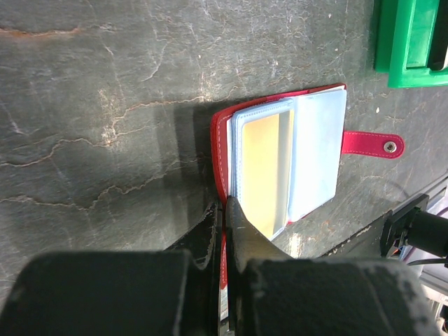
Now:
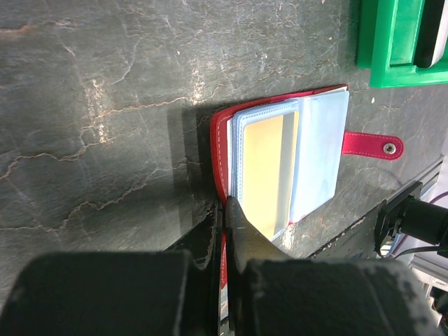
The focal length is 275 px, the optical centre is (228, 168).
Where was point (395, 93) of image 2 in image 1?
[400, 104]
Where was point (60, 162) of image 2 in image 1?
[94, 147]
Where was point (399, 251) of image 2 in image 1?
[406, 262]
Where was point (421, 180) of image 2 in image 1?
[428, 193]
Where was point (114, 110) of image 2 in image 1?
[142, 104]
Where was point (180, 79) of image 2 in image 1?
[200, 80]
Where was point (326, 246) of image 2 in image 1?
[332, 252]
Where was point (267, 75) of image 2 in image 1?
[278, 81]
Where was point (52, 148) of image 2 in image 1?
[88, 134]
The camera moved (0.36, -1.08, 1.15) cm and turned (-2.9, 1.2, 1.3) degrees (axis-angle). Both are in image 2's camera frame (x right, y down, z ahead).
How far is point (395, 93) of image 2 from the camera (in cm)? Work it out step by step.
Same point in image 1: (400, 104)
Lens distortion: small
Corrected for the turn = (400, 104) rotated by (2.9, -1.2, -1.3) degrees = (393, 86)
Shift in y = 86 − 93 = -7 px, too small to triangulate
Depth ≈ 31.6 cm
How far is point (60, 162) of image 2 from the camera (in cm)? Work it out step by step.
Same point in image 1: (94, 147)
Lens distortion: small
Corrected for the turn = (94, 147) rotated by (2.9, -1.2, -1.3) degrees = (86, 136)
Shift in x = 86 − 60 = 26 px
Pixels from centre = 86 − 228 = -142 px
Depth = (focal length × move right − pixels from centre × move ahead) ÷ shift = (275 × 0.36 − (-142) × 1.15) ÷ 26 = (99 − (-163.3)) ÷ 26 = 262.3 ÷ 26 = 10.1 cm
